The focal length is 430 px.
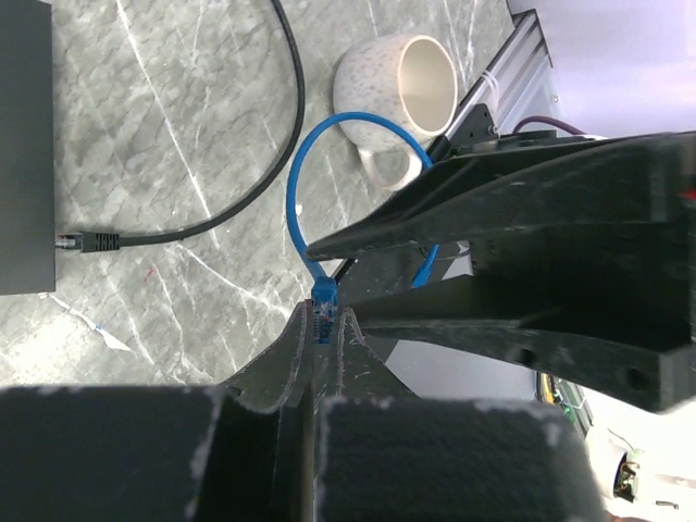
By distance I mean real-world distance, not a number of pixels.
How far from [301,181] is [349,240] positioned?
0.756ft

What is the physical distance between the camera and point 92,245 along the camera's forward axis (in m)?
0.263

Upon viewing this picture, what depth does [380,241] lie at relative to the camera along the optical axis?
0.155m

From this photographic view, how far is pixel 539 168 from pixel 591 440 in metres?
0.998

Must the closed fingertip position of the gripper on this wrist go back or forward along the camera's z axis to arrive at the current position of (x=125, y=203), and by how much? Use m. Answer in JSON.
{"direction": "forward", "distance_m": 0.137}

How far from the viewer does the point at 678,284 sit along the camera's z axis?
118 millimetres

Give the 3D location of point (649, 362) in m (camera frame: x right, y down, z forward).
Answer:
(0.085, 0.028, 0.118)

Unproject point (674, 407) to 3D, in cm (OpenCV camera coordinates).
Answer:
(9.4, 4.1, 12.0)

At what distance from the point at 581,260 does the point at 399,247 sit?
0.205 feet

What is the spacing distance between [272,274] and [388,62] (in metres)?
0.195

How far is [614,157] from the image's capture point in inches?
4.32

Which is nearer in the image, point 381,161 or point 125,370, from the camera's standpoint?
point 125,370

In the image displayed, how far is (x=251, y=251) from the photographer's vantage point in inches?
13.92

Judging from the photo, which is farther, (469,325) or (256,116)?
(256,116)

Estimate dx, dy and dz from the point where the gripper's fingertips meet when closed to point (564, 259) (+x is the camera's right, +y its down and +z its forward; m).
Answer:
(0.084, -0.019, 0.003)

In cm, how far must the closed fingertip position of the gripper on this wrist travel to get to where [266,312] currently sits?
23.2

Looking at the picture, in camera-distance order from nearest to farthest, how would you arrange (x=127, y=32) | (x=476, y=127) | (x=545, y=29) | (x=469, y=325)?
(x=469, y=325), (x=127, y=32), (x=476, y=127), (x=545, y=29)

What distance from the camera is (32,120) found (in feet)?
0.750

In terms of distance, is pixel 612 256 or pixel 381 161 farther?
pixel 381 161

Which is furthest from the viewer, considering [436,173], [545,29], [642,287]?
[545,29]

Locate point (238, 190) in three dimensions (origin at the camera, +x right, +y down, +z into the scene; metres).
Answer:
(-0.086, -0.058, 0.340)

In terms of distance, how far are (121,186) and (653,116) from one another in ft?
2.337

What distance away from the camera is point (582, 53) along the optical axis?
1.995ft

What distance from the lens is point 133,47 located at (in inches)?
10.94

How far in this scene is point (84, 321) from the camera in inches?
10.98

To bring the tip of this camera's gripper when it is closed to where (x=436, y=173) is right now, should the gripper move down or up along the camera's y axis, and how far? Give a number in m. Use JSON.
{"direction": "up", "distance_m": 0.057}

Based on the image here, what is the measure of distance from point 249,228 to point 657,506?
1.008 meters
